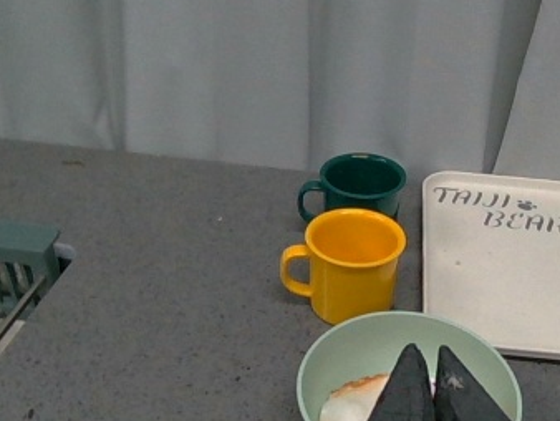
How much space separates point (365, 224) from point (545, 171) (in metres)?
0.270

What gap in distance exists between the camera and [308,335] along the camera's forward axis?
50.9cm

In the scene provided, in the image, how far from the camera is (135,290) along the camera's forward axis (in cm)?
56.3

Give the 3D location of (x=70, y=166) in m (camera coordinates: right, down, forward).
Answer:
(-0.226, -0.047, 0.754)

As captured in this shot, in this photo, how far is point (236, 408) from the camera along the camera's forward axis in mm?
448

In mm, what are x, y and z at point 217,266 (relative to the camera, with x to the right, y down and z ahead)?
(-53, 49, 590)

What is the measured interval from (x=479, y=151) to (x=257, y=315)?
1.028ft

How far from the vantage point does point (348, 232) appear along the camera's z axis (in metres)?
0.533

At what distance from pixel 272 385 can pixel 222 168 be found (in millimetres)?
334

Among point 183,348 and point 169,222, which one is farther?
point 169,222

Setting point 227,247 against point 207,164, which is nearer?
point 227,247

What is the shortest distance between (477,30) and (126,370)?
0.431m

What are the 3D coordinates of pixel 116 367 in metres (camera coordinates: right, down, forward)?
(-0.116, 0.113, 0.485)

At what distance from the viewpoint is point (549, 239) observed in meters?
0.618

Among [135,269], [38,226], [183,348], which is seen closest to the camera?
[183,348]

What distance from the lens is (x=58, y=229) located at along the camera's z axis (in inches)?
25.06

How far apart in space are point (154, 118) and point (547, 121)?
0.418 metres

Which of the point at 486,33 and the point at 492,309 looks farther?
the point at 486,33

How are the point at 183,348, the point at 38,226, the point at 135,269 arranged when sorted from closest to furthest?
1. the point at 183,348
2. the point at 135,269
3. the point at 38,226

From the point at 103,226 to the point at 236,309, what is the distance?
0.602ft

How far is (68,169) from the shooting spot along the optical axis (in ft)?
2.460

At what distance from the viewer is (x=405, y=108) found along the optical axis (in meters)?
0.683

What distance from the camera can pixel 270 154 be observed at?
0.740 m
